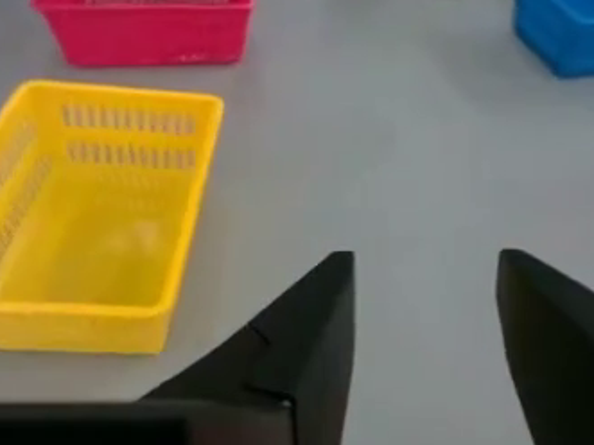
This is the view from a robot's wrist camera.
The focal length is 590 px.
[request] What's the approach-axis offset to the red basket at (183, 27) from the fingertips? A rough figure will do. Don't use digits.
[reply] three hundred thirty-nine millimetres
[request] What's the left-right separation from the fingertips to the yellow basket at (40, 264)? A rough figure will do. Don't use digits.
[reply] one hundred ninety-two millimetres to the left
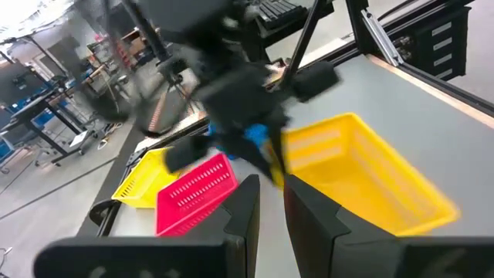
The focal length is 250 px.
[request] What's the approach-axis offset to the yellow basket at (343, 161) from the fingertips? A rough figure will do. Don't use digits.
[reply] two hundred seventy-two millimetres
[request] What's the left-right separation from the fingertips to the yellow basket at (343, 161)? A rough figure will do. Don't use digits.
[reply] one hundred forty-one millimetres to the right
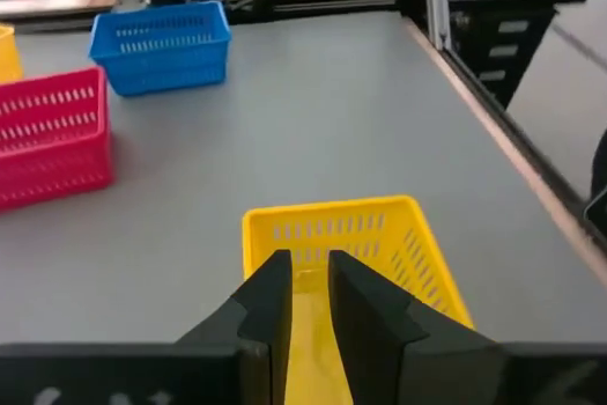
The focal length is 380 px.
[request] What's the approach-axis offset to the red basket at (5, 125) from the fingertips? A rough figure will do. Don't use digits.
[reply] two hundred eighty-six millimetres
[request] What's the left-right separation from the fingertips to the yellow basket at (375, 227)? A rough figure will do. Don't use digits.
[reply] fifty-seven millimetres to the right
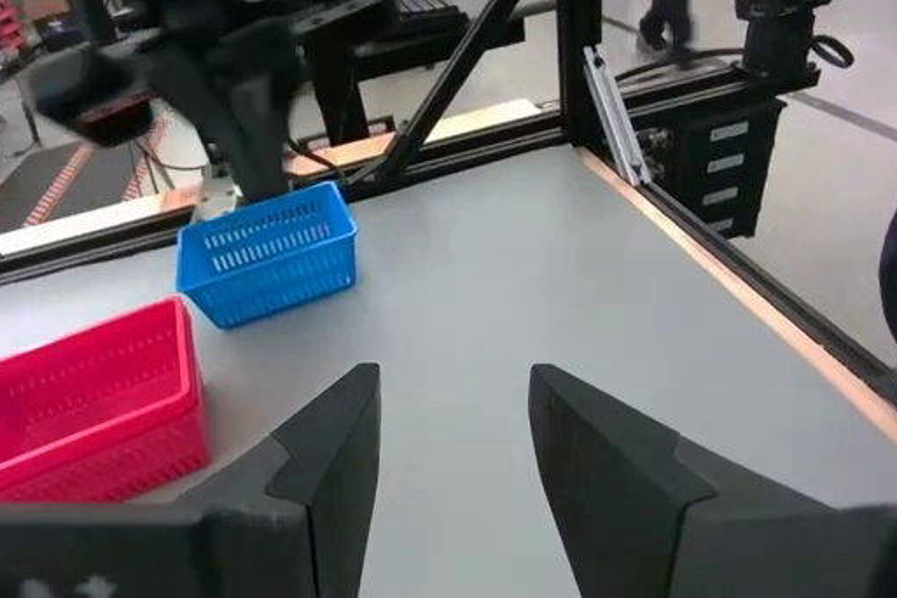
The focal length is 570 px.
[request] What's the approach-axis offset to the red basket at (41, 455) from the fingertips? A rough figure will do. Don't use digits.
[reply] one hundred sixty-three millimetres
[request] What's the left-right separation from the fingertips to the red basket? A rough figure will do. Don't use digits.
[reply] two hundred twelve millimetres to the left
